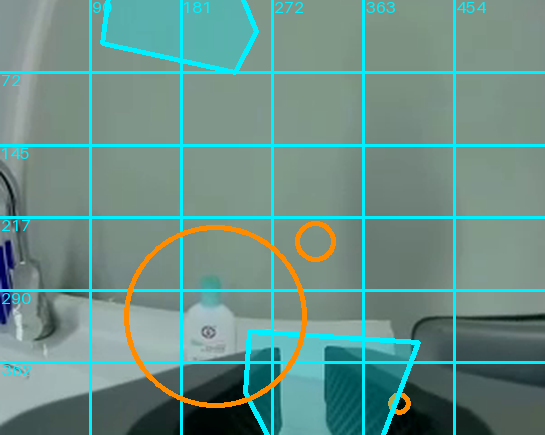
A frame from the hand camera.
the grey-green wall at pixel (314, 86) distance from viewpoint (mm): 510
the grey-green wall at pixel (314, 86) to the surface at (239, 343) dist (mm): 474
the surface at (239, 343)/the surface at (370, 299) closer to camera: surface at (239, 343)
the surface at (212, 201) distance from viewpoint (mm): 536
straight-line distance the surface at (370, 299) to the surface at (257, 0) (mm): 686
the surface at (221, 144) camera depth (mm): 524
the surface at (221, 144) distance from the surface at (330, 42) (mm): 305
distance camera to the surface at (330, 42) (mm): 498
